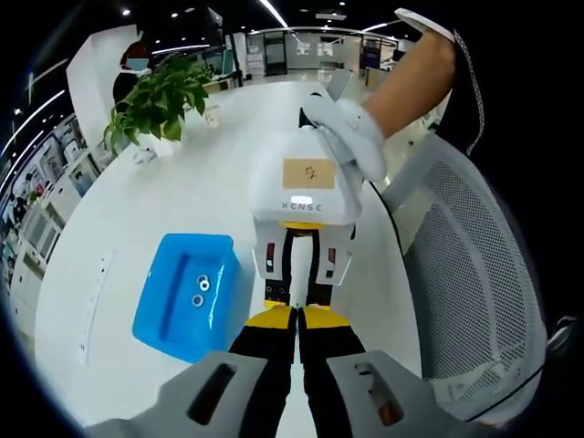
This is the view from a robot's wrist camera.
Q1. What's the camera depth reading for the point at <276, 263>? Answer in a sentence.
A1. The camera is 16.8 cm from the point at <276, 263>.

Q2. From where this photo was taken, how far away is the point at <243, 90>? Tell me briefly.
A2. 118.6 cm or so.

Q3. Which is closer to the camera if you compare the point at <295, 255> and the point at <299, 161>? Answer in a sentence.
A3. The point at <299, 161> is nearer.

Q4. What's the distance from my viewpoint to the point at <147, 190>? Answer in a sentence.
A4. The camera is 41.9 cm from the point at <147, 190>.

